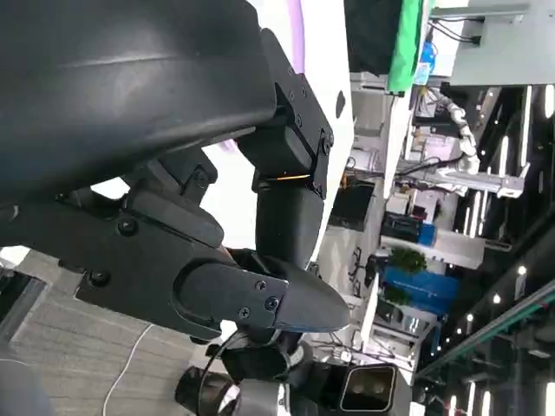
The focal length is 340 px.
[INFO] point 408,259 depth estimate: 5.334 m
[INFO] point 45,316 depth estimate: 1.047 m
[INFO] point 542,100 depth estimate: 4.589 m
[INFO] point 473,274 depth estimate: 5.014 m
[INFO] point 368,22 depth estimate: 0.885 m
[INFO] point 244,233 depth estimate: 0.405 m
